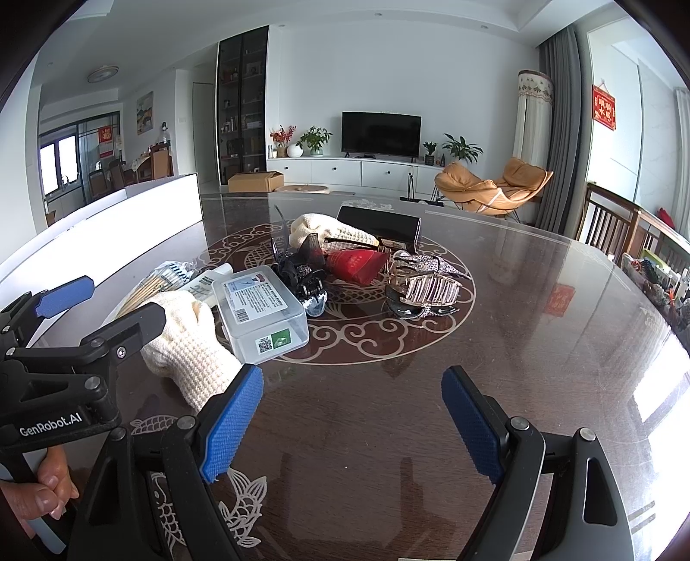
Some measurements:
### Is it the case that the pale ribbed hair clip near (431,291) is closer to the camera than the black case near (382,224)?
yes

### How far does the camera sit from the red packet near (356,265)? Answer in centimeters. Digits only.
23.3

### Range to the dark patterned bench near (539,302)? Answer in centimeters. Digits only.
26.6

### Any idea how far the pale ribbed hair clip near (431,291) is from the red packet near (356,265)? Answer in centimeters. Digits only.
6.9

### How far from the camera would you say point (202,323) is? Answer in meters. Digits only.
0.162

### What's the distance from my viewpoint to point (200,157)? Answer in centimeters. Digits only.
362.6

